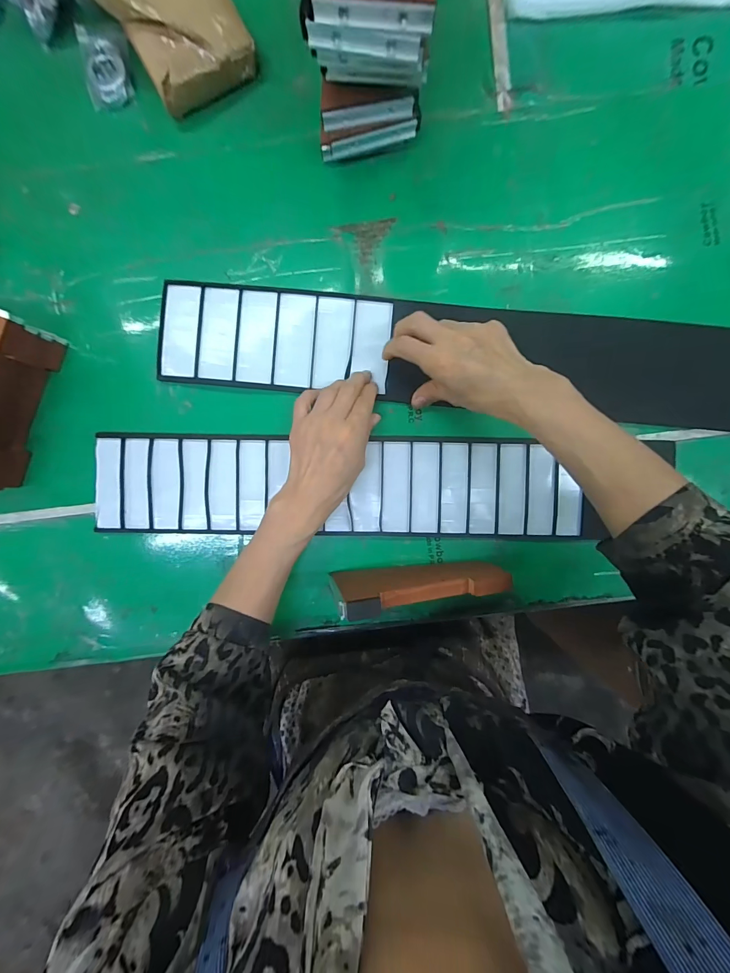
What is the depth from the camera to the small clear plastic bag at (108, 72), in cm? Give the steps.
Edges: (99, 24), (118, 109)
True size across the line of sight ≈ 8.4 cm
Size in the image = sqrt((118 - 99)^2 + (109 - 24)^2) = 87 px
Focal length ≈ 360 px
Distance from the camera = focal length * true size / size in the image = 360 * 8.4 / 87 = 34.8 cm
